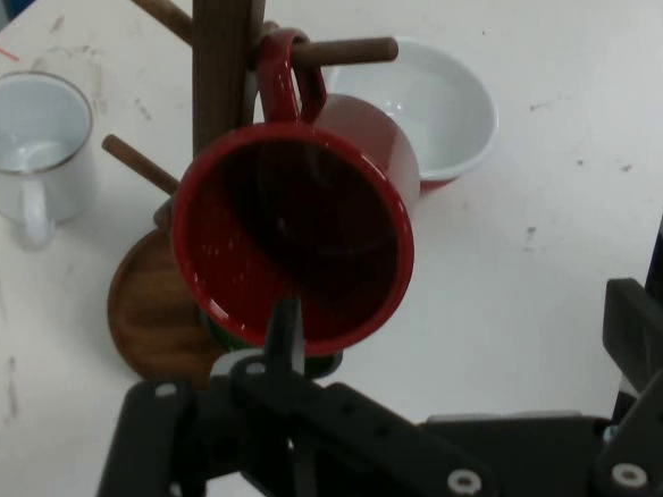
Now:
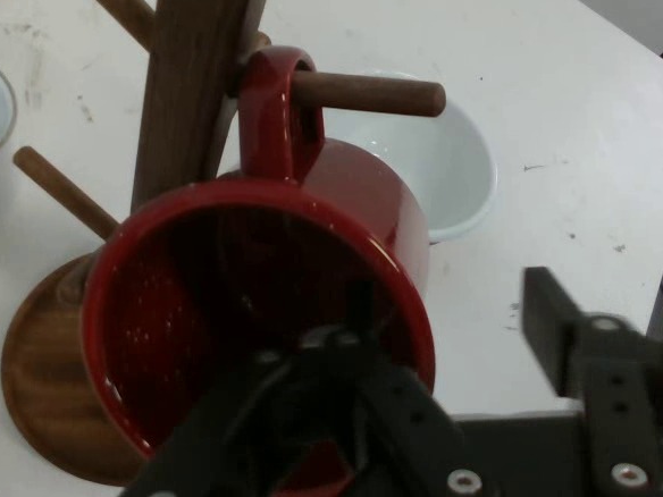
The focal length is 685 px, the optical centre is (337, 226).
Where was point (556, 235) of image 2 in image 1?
[565, 164]
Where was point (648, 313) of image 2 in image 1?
[657, 223]
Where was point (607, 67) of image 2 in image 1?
[603, 5]
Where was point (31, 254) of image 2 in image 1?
[117, 231]
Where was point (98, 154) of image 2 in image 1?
[158, 145]
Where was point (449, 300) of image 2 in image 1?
[470, 231]
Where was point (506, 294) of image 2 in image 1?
[520, 219]
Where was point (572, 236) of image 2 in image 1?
[580, 163]
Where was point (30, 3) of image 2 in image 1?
[84, 28]
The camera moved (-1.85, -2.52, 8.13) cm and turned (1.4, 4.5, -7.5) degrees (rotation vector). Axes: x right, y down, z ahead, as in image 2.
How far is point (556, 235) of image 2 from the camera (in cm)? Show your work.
Same point in image 1: (565, 164)
Lens distortion: small
With the camera's turn undone = (565, 164) rotated by (-1.4, -4.5, 7.5) degrees = (511, 208)
Parallax in x = 511 - 556 = -45 px
Pixels from centre = 511 - 337 = 174 px
Depth = (focal length × move right - pixels from centre × move ahead) / parallax = (685 × (-1.85) - 174 × 8.13) / (-45) = (-1267.25 - 1414.62) / (-45) = -2681.87 / (-45) = 59.6 cm
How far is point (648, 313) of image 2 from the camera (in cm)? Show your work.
Same point in image 1: (657, 223)
Lens distortion: small
With the camera's turn undone = (657, 223) rotated by (-1.4, -4.5, 7.5) degrees = (591, 277)
Parallax in x = 591 - 648 = -57 px
Pixels from centre = 591 - 337 = 254 px
Depth = (focal length × move right - pixels from centre × move ahead) / parallax = (685 × (-1.85) - 254 × 8.13) / (-57) = (-1267.25 - 2065.02) / (-57) = -3332.27 / (-57) = 58.5 cm
